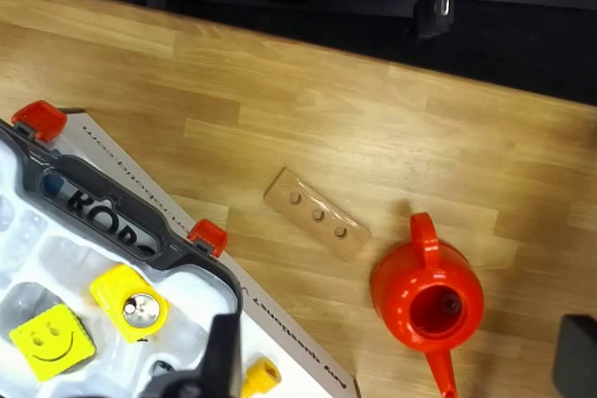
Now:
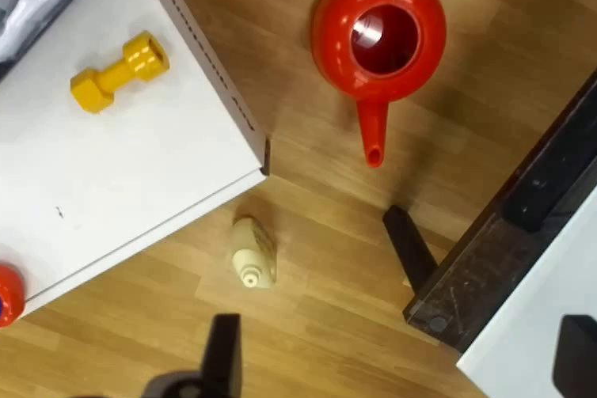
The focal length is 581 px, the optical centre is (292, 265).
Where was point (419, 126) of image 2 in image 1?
[477, 343]
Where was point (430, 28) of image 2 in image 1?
[469, 291]
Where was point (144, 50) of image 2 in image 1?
[262, 373]
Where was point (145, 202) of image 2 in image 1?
out of view
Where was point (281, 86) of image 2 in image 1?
[357, 338]
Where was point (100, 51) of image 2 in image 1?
hidden
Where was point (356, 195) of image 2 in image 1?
out of view
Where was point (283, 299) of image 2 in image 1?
out of view
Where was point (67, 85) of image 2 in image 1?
out of view
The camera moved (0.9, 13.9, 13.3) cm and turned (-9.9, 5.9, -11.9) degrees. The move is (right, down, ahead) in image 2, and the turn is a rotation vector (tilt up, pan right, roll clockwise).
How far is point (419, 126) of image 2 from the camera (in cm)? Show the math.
In image 1: (477, 343)
Lens distortion: small
With the camera's turn undone = (477, 343) rotated by (9.9, -5.9, 11.9) degrees = (402, 271)
Disparity in y = 271 - 126 = 145 px
Pixels from centre = 271 - 265 = 6 px
Depth = (focal length · move down - pixels from centre · move ahead) / disparity = (581 · 13.9 - 6 · 13.3) / 145 = (8075.9 - 79.8) / 145 = 7996.1 / 145 = 55.1 cm
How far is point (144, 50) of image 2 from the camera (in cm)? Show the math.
In image 1: (262, 373)
Lens distortion: small
With the camera's turn undone = (262, 373) rotated by (9.9, -5.9, 11.9) degrees = (191, 258)
Disparity in y = 258 - 50 = 208 px
Pixels from centre = 258 - 265 = -7 px
Depth = (focal length · move down - pixels from centre · move ahead) / disparity = (581 · 13.9 - (-7) · 13.3) / 208 = (8075.9 - (-93.1)) / 208 = 8169 / 208 = 39.3 cm
